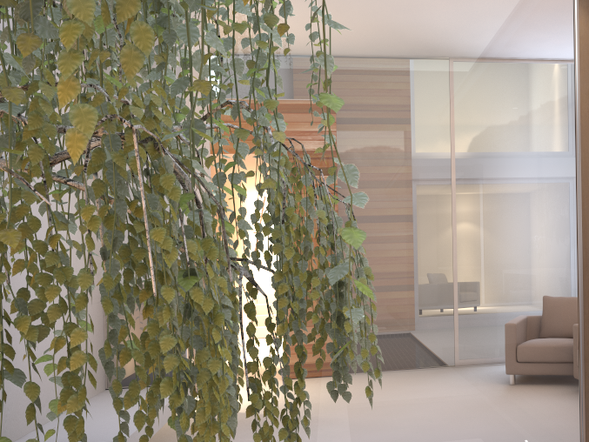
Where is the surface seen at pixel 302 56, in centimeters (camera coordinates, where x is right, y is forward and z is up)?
(3, 344, 74)

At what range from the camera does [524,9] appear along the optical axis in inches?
134

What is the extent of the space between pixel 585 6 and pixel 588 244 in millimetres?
1148

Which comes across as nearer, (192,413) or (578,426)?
(192,413)

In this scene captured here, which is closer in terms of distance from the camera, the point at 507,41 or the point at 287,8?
the point at 287,8

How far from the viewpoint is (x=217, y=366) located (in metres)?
0.96

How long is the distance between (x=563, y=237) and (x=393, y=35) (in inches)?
49.0

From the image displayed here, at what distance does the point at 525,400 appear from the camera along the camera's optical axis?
10.8 ft

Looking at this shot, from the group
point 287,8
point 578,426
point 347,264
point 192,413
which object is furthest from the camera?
point 578,426

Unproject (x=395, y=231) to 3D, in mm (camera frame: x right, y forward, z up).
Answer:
(456, 3373, -47)

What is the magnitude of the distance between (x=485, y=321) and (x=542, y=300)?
30 centimetres

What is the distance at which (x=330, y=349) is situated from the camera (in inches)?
52.8

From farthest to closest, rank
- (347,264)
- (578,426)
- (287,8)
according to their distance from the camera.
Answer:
(578,426)
(287,8)
(347,264)

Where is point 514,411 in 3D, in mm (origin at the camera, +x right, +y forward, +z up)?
(1034, 3297, -905)

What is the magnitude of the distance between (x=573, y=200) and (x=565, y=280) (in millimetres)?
390

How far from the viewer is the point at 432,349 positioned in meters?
3.33

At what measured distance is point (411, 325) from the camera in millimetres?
3345

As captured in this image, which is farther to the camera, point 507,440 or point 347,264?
point 507,440

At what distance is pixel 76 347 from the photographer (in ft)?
3.10

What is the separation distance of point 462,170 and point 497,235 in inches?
13.7

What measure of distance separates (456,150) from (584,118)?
647 mm

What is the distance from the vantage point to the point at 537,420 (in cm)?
329

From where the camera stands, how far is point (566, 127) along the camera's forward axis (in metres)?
3.36
